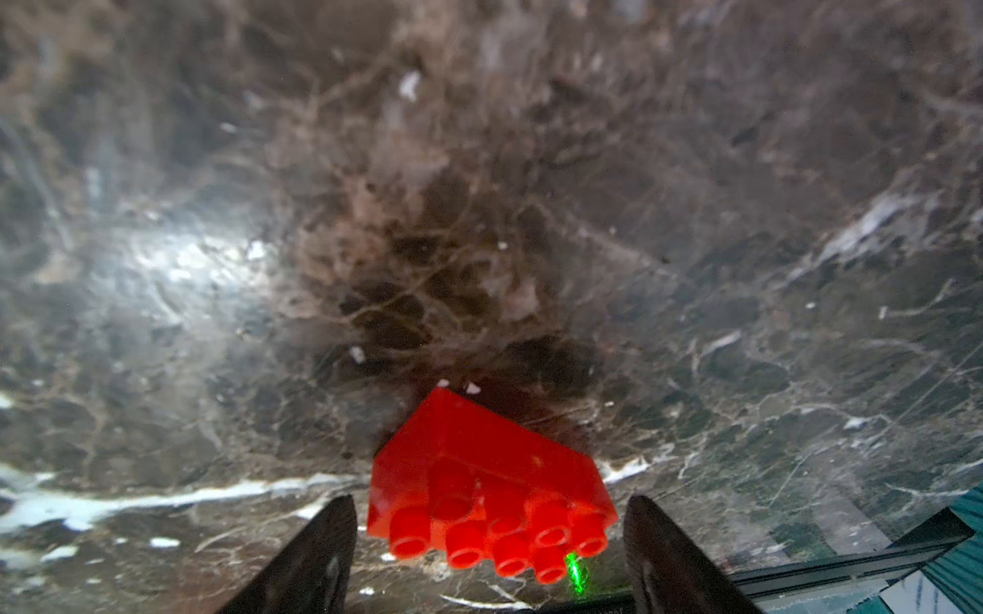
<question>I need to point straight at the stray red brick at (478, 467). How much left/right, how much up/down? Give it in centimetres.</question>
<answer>Left by 0.2 cm / up by 2.3 cm.</answer>
